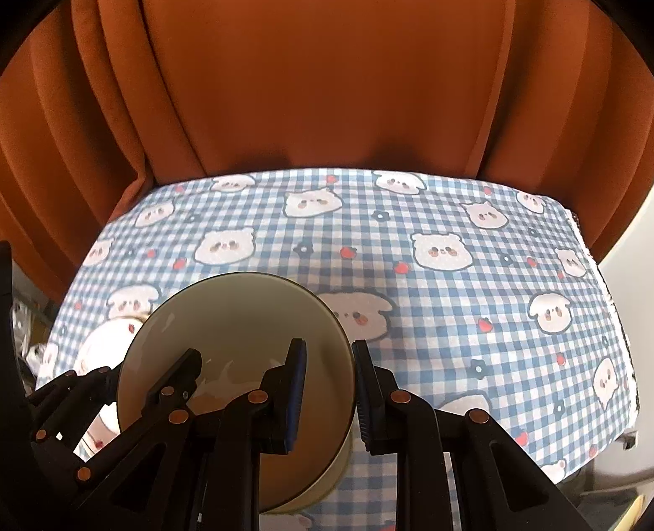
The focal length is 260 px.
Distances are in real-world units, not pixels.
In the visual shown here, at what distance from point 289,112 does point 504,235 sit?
0.450 m

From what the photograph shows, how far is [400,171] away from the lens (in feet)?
1.645

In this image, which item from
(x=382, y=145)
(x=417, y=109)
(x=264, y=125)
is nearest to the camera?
(x=417, y=109)

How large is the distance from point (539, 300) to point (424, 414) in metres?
0.393

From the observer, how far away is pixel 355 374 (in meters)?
0.094

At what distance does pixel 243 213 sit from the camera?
42.7 cm

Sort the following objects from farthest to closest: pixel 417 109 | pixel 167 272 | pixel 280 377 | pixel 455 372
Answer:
pixel 417 109 → pixel 167 272 → pixel 455 372 → pixel 280 377

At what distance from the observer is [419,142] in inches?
17.35

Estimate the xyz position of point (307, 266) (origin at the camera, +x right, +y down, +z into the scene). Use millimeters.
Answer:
(-27, 2, 351)

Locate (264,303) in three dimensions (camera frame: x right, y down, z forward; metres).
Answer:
(-0.033, 0.020, 0.131)

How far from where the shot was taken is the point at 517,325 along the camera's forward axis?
0.284 meters

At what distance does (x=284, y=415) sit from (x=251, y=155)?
1.678ft

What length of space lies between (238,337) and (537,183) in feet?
2.340

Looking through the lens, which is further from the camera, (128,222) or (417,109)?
(128,222)

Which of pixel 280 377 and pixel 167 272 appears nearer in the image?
pixel 280 377

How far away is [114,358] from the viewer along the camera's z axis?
8.88 inches

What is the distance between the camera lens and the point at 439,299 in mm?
315

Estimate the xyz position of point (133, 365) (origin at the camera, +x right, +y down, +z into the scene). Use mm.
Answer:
(-108, 54, 105)

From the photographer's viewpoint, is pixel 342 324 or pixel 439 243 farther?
pixel 439 243

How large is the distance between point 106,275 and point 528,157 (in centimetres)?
90.1

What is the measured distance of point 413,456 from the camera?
0.049 m

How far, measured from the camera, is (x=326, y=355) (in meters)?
0.113

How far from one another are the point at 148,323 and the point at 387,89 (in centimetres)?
46.0
